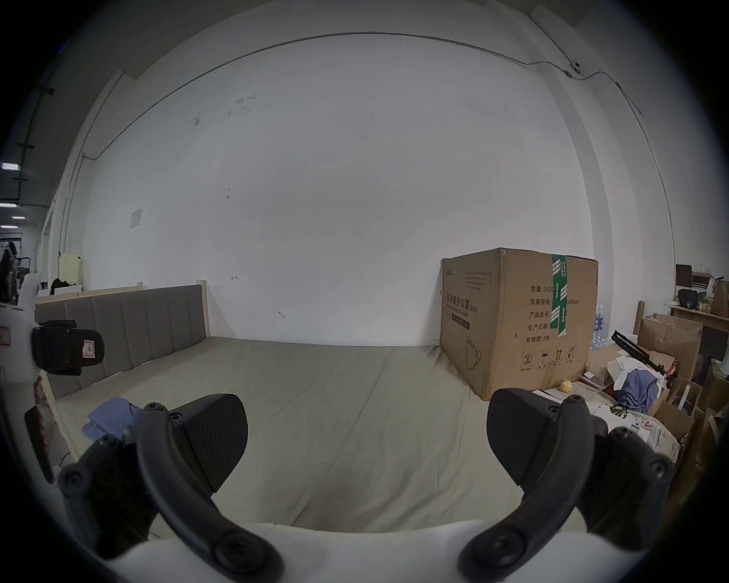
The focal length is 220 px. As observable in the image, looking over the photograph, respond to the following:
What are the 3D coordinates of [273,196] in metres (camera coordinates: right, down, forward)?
(-0.552, -0.582, 1.155)

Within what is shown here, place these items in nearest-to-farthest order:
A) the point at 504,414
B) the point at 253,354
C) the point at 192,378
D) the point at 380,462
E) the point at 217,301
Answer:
the point at 504,414 → the point at 380,462 → the point at 192,378 → the point at 253,354 → the point at 217,301

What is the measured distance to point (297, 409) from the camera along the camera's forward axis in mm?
562

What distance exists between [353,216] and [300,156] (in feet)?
1.75

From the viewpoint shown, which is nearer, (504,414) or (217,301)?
(504,414)

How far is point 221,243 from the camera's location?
1.19m

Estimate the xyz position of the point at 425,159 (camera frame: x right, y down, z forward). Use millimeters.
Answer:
(368, -791, 1104)

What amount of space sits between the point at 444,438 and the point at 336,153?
142.8cm

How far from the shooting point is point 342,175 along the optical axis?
1.13 m

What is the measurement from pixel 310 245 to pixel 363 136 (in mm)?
755

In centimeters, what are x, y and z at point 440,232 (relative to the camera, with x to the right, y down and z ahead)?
(42.9, -33.5, 114.1)

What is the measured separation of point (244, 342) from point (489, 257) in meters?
1.30

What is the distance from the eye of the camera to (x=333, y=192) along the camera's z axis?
114.5cm

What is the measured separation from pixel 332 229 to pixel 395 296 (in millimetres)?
509

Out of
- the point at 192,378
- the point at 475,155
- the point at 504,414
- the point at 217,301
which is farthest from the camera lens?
the point at 217,301

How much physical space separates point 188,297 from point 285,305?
64.0 centimetres

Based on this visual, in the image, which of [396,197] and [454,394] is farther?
[396,197]

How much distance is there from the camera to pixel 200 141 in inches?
44.31

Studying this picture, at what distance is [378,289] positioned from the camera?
1.18 meters

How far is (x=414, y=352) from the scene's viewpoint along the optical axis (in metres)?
1.06

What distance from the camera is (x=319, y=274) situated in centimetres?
118.5

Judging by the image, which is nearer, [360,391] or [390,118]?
[360,391]

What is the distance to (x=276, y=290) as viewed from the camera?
3.939 feet
